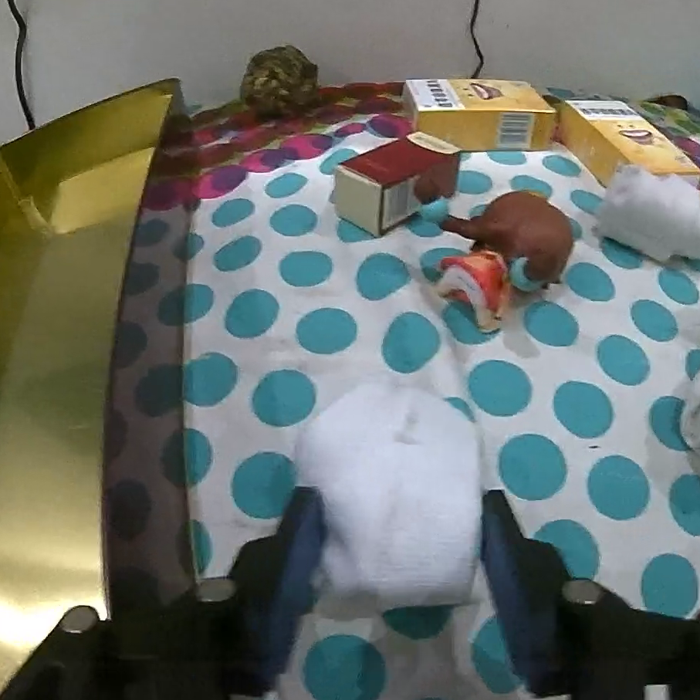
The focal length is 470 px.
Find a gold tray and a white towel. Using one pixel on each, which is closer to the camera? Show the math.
Gold tray: at (39, 277), depth ≈ 20.5 cm
White towel: at (390, 458), depth ≈ 11.1 cm
Compare the depths: 11.1 < 20.5
Closer: white towel
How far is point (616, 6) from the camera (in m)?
0.267
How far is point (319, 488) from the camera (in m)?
0.112
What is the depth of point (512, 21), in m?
0.287
